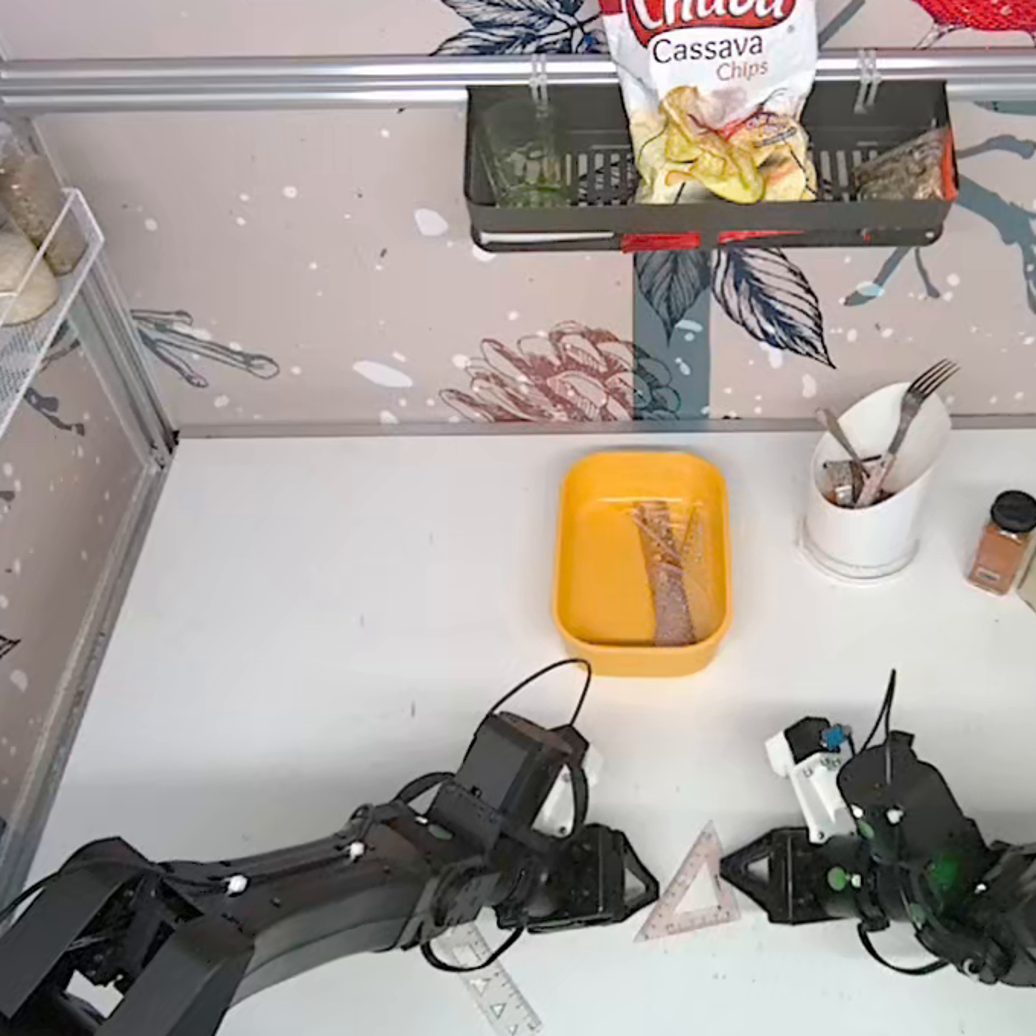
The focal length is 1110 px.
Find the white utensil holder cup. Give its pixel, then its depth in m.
(872, 470), 1.070 m
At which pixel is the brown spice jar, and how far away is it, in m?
(1006, 538), 1.033 m
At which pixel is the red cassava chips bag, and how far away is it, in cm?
(710, 2), 81.7 cm
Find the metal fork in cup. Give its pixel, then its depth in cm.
(920, 387), 101.9 cm
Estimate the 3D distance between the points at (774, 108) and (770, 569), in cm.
43.5
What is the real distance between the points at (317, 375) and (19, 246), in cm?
39.4
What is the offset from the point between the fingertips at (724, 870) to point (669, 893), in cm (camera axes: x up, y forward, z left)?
-2.1, 0.8, 4.4
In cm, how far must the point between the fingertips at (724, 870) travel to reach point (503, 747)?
26.2
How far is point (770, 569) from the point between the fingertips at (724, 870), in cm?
32.0
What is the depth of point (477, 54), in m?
0.972
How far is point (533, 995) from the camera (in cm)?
84.2
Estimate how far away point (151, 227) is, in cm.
109.3
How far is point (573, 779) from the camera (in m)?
0.737
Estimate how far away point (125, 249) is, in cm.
110.7
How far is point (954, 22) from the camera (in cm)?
95.3
